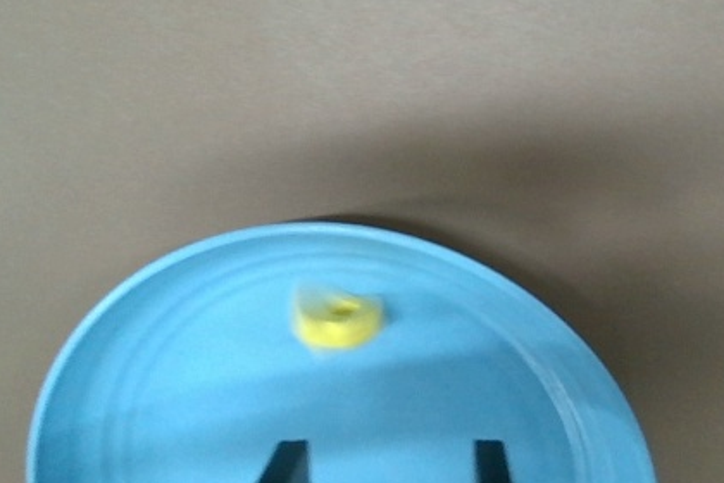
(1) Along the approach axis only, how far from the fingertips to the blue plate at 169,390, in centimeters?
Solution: 5.3 centimeters or so.
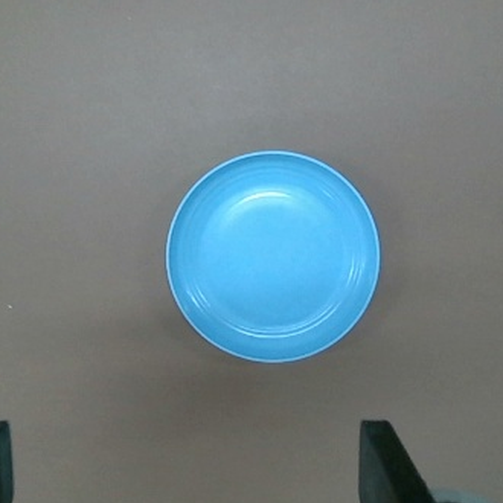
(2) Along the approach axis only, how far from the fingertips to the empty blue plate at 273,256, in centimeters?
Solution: 40.1 centimeters or so.
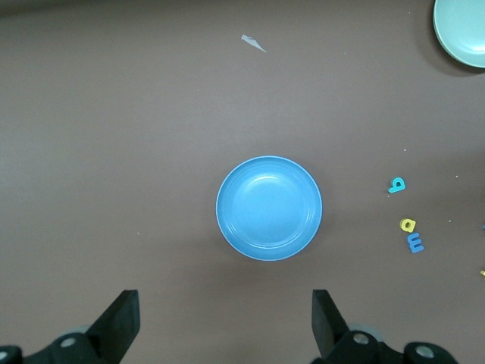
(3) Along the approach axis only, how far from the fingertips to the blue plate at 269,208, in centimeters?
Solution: 40.1 centimeters or so.
